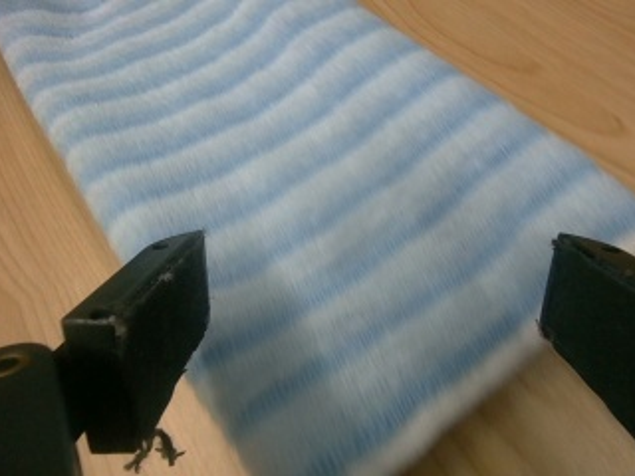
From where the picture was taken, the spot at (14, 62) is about 0.21 metres away.
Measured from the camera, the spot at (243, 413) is 0.12 metres away.
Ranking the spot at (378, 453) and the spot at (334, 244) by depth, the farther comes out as the spot at (334, 244).
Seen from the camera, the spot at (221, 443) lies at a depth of 0.12 metres.
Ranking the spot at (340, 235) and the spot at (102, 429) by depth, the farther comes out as the spot at (340, 235).
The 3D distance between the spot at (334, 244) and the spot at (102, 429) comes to 0.09 metres.
